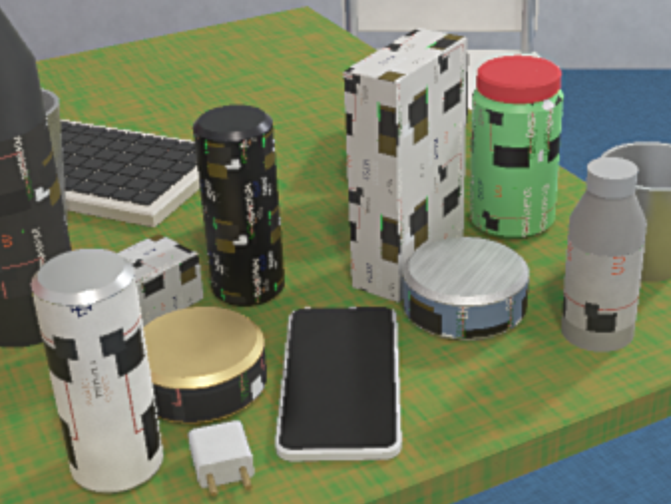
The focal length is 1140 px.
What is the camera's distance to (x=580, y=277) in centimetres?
72.0

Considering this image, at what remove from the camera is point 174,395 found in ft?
2.23

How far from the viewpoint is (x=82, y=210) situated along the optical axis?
3.048 feet

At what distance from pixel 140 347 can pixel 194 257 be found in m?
0.19

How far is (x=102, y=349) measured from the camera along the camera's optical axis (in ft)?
1.94

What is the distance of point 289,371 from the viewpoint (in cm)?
72.2

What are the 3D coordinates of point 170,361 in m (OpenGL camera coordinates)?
(-0.100, -0.066, -0.691)

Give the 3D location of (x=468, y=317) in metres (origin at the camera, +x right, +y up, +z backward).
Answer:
(0.087, -0.043, -0.742)

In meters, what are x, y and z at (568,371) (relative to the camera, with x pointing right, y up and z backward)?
(0.148, -0.076, -0.723)

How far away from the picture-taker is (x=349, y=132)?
75.6 cm

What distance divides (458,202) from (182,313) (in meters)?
0.23

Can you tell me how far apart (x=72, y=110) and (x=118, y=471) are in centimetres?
56.9

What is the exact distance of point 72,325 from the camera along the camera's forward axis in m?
0.58

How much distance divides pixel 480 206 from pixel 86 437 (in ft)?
1.22

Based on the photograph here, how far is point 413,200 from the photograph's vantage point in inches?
30.55

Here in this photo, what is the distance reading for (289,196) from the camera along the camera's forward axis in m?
0.94
